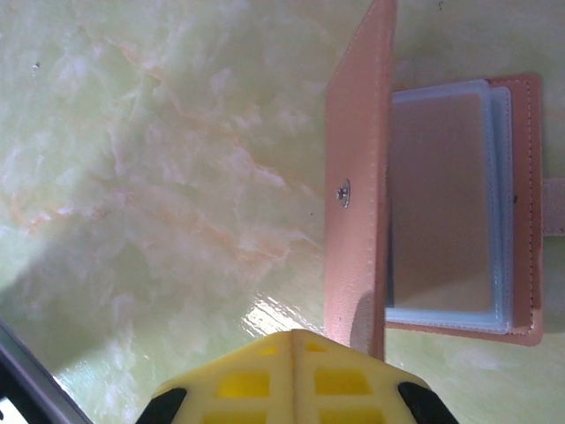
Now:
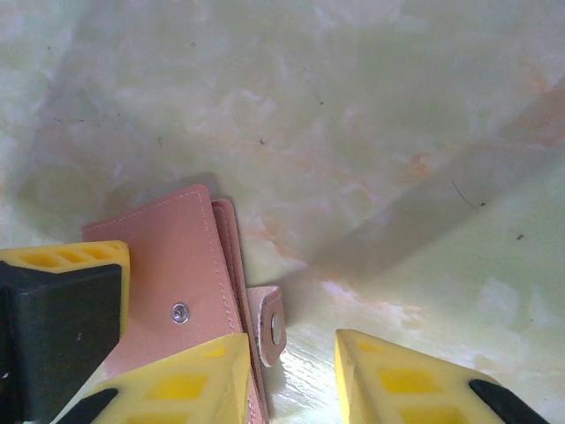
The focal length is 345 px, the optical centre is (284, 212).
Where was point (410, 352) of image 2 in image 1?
on the gripper
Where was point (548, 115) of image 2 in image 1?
out of view
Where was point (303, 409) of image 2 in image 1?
out of view
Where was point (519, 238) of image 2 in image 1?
out of view
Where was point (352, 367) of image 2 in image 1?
on the gripper
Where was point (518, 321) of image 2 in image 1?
out of view
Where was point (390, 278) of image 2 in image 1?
out of view
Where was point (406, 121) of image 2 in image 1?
out of view
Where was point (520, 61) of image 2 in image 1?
out of view
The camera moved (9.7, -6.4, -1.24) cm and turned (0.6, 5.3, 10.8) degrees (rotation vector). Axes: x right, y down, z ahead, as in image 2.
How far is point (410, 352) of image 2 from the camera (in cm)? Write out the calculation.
Same point in image 1: it moves with the camera, so can't triangulate
Depth ≈ 7.5 cm
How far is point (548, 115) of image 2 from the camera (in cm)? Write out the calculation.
Same point in image 1: out of view, so can't triangulate
Depth ≈ 12.0 cm
